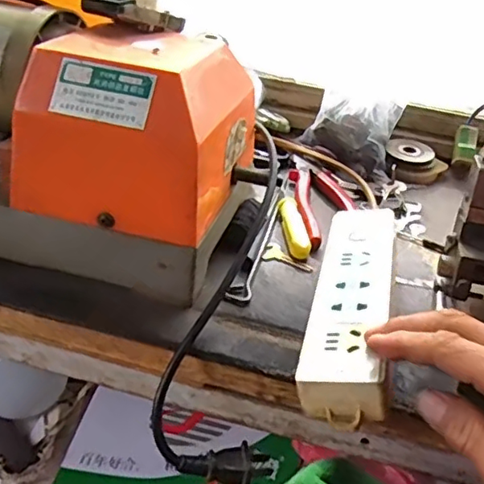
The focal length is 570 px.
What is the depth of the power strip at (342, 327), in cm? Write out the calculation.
Edges: (351, 209), (339, 423)
True size ≈ 15.3 cm
Size in pixels = √((351 − 339)² + (423 − 209)²) = 214 px
Depth = focal length × true size ÷ size in pixels = 570 × 15.3 ÷ 214 = 40.8 cm
